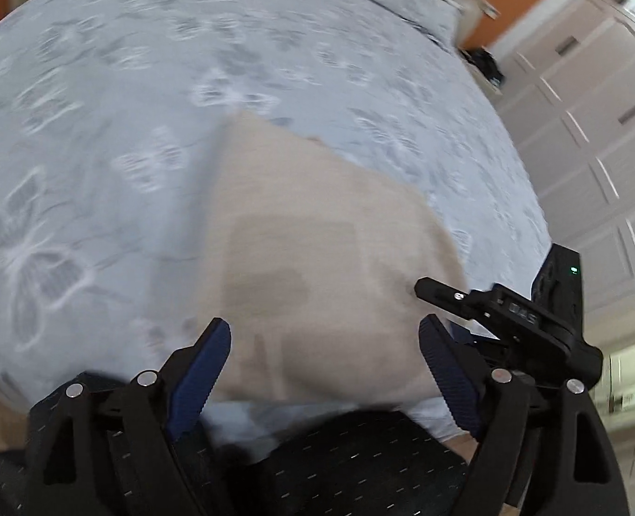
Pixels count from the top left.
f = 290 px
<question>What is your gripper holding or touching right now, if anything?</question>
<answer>Nothing that I can see</answer>
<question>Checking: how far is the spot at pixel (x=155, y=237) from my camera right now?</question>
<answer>Roughly 20.9cm.</answer>
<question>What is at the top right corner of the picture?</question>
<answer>White paneled furniture with handles</answer>
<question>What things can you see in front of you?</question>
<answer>I can see a bed with a butterfly-patterned cover, a beige piece of fabric lying on it, white furniture with panels and handles, and dark speckled fabric below.</answer>
